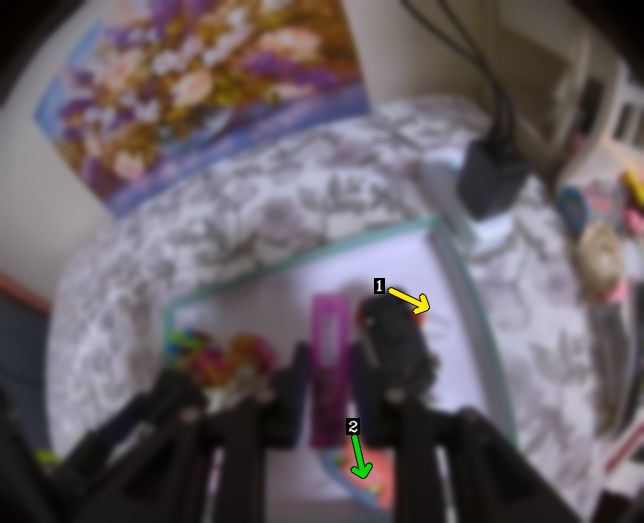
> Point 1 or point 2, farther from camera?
Point 1.
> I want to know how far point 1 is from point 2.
~14.3 cm.
